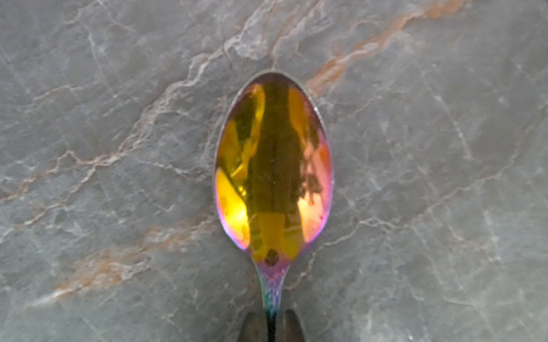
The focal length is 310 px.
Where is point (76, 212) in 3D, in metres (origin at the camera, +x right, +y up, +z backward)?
(-0.063, -0.012, -0.099)

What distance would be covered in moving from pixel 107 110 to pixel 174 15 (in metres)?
0.036

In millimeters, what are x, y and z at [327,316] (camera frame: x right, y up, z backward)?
(17, -43, -102)

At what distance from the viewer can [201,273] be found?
101 millimetres

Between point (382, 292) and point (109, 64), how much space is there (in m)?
0.111

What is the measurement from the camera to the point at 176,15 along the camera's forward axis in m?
0.098

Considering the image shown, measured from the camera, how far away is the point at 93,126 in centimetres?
9.9

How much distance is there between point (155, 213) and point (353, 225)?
0.064 metres

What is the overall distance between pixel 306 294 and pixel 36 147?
0.097 metres

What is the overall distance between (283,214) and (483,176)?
67 millimetres

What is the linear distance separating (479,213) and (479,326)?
3.4cm

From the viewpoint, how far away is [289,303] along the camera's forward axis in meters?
0.102

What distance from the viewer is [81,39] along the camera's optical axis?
97 millimetres

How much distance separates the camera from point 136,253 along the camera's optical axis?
10.0 centimetres

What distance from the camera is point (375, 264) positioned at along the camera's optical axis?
0.335 ft

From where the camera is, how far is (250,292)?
102 millimetres

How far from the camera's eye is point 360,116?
0.329 ft

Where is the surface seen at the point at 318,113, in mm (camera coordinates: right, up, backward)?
(14, 17, -99)
